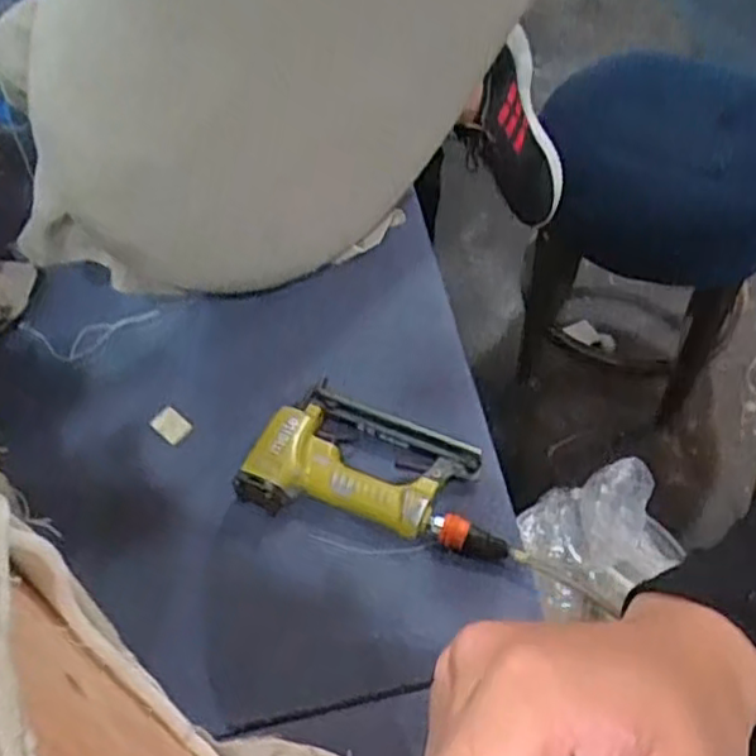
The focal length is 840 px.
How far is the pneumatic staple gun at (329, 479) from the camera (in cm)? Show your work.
Opposite edges: (260, 434), (452, 517)
Actual size ≈ 19.1 cm
Apparent size = √((452 - 260)² + (517 - 434)²) = 209 px
Distance = focal length × actual size / apparent size = 840 × 19.1 / 209 = 76.8 cm
